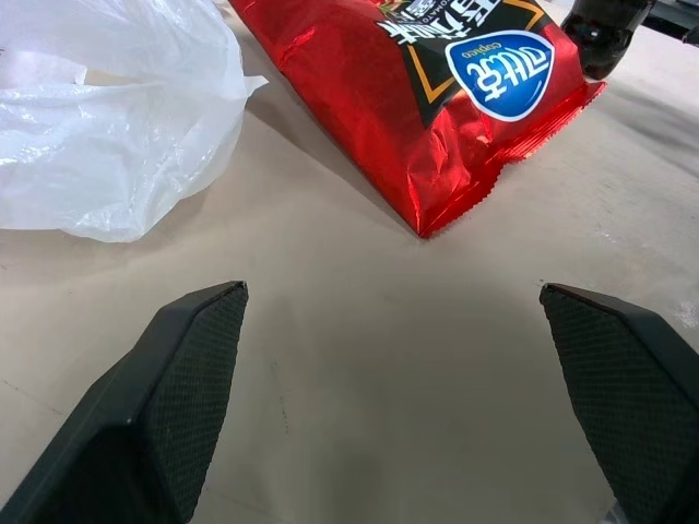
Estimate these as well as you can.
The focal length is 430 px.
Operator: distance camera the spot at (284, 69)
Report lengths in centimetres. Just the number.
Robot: 19.7
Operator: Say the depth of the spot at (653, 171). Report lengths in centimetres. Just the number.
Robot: 24.1
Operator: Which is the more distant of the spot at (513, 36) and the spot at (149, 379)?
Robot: spot at (513, 36)
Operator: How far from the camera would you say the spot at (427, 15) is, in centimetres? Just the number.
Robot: 18.9
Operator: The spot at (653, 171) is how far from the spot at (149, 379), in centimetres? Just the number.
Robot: 27.8
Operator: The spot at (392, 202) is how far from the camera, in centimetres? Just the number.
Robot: 17.1
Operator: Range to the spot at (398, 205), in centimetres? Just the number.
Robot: 16.9
